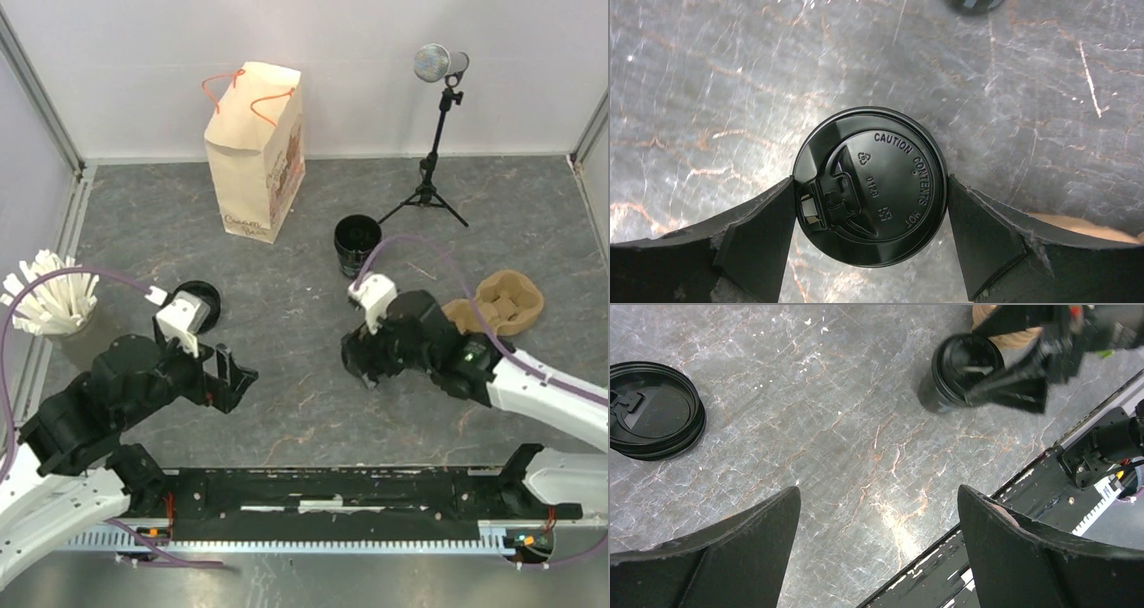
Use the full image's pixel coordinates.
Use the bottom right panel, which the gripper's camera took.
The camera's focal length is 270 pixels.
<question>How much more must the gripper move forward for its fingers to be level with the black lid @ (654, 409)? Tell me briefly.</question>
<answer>Still 130 millimeters.</answer>
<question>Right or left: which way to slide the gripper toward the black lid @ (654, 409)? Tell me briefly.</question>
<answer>Should be left.</answer>
